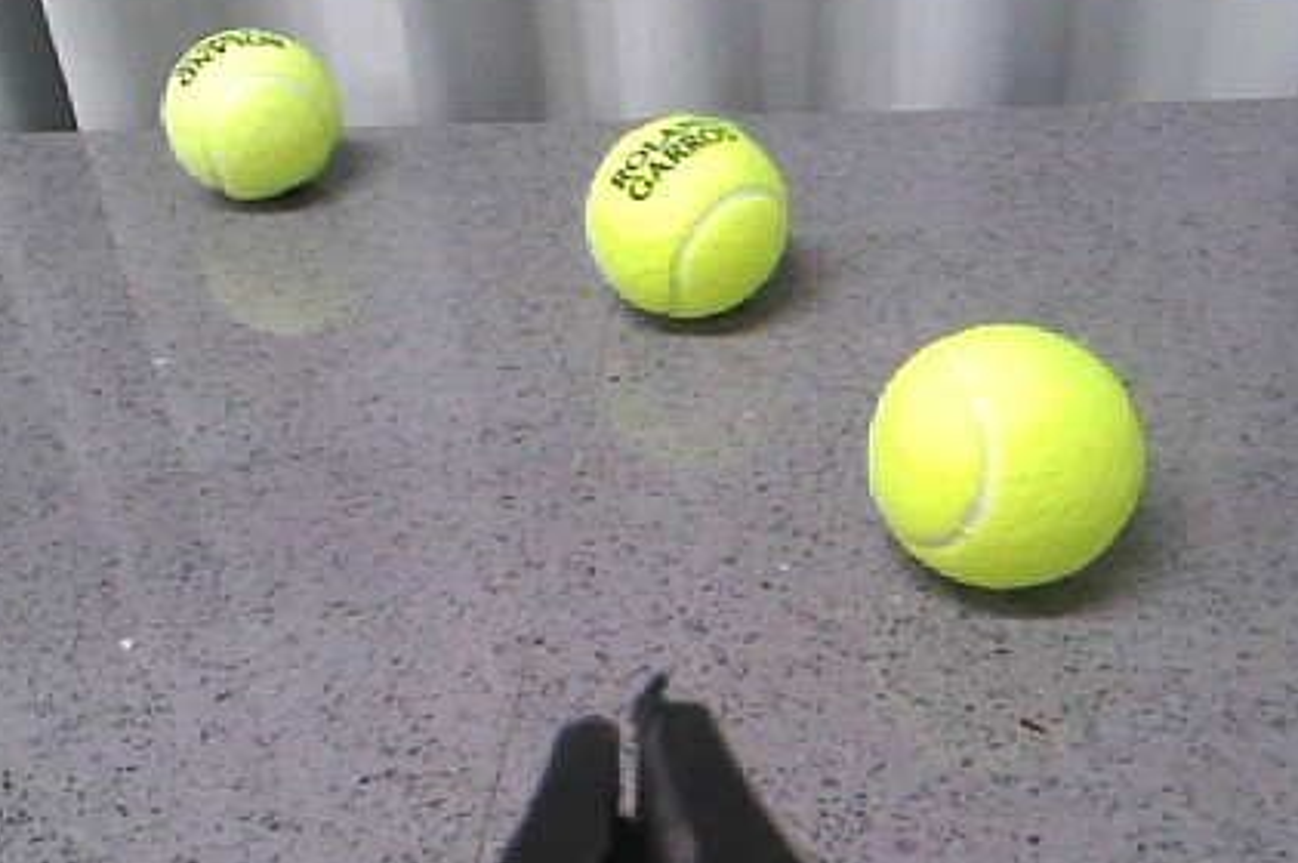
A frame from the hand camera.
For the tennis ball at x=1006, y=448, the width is 6.5 centimeters.
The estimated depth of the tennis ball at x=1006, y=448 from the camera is 35.8 centimeters.
